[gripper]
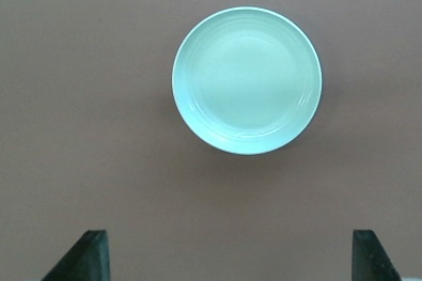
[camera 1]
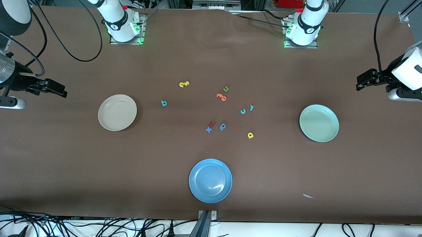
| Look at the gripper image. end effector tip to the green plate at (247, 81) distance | 16.1in |
